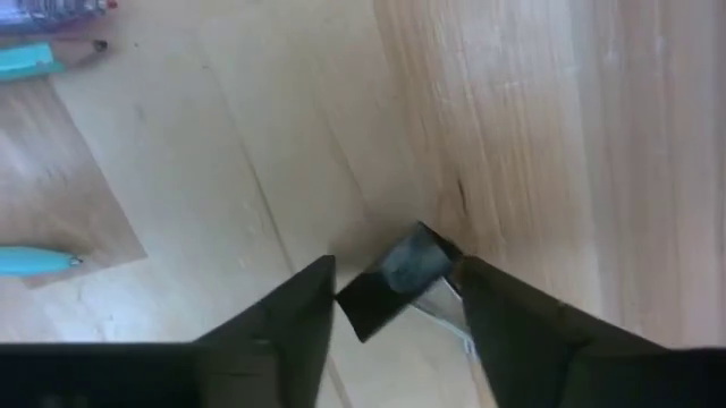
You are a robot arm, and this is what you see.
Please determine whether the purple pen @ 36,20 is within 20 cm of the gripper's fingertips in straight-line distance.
yes
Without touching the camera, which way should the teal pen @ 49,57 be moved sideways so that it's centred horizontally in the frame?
right
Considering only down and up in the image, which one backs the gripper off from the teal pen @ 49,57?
down
